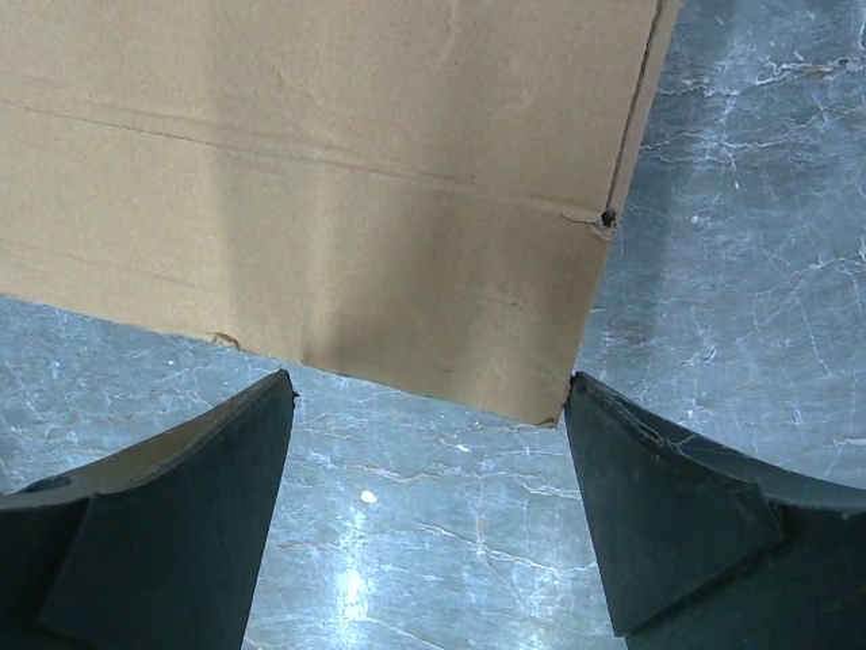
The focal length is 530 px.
What's the remaining forward stroke to the cardboard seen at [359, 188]? (Unit: centimetres) Roughly is fine.
3 centimeters
The cardboard left of the gripper? (Y/N)
Y
